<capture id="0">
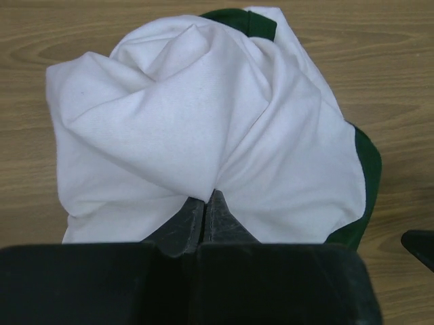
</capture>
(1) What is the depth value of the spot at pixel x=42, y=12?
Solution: 9.1 inches
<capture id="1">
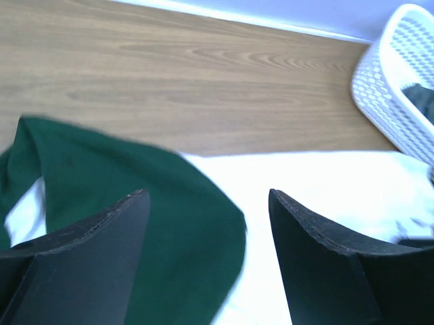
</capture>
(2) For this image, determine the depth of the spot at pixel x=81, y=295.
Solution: 3.1 inches
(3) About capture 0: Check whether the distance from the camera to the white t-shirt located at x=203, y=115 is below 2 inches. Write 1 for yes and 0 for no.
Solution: 0
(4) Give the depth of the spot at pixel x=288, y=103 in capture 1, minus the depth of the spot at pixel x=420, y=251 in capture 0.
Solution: 9.8 inches
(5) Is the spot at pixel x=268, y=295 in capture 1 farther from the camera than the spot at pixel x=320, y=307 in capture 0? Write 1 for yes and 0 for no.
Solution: 1
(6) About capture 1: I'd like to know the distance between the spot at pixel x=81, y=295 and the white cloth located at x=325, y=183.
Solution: 15.0 inches
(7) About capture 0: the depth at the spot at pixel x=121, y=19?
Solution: 9.4 inches
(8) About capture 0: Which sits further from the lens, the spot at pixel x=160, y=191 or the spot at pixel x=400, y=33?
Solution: The spot at pixel x=400, y=33
